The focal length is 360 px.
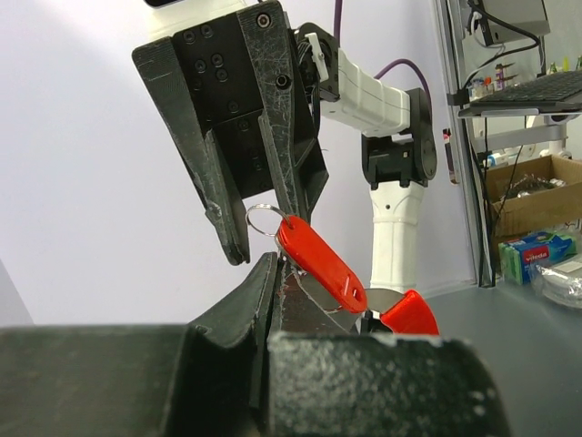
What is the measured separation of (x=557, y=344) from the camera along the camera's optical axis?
22.20 inches

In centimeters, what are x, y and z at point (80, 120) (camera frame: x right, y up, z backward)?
(-42.7, 20.9, -72.5)

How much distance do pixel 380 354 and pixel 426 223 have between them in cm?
79.1

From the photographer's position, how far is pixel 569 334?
1.895ft

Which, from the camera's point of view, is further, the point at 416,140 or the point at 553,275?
the point at 553,275

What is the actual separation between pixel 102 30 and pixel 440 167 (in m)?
0.721

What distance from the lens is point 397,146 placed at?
48.1 centimetres

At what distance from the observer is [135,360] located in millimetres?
32

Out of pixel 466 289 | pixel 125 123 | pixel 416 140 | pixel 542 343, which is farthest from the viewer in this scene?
pixel 466 289

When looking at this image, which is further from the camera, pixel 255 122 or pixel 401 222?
pixel 401 222

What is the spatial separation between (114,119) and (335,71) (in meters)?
0.567

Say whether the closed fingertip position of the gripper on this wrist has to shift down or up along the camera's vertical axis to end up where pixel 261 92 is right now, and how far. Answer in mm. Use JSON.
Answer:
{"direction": "up", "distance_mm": 84}

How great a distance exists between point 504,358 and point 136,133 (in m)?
0.788

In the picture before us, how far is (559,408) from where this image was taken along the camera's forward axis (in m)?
0.464

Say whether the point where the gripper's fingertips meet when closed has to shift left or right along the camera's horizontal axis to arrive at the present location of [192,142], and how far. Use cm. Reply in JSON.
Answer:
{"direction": "left", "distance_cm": 4.5}

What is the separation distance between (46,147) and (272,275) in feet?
2.683

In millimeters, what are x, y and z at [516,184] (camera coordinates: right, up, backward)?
(586, 98, -910)

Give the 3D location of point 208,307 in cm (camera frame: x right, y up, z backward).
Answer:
(-18.9, -19.8, -84.0)

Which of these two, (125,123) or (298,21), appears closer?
(298,21)

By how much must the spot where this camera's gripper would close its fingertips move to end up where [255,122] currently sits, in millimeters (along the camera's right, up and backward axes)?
(-14, 72, -47)

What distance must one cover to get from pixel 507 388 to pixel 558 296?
238 millimetres

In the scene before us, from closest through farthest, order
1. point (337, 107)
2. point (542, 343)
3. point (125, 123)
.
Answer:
point (337, 107)
point (542, 343)
point (125, 123)

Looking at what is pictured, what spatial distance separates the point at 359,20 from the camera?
2.181 ft

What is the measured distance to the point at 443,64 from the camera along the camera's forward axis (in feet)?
2.143

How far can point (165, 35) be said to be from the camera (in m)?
0.190

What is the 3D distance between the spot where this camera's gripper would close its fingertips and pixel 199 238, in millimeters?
673

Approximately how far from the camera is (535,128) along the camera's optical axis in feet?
2.192
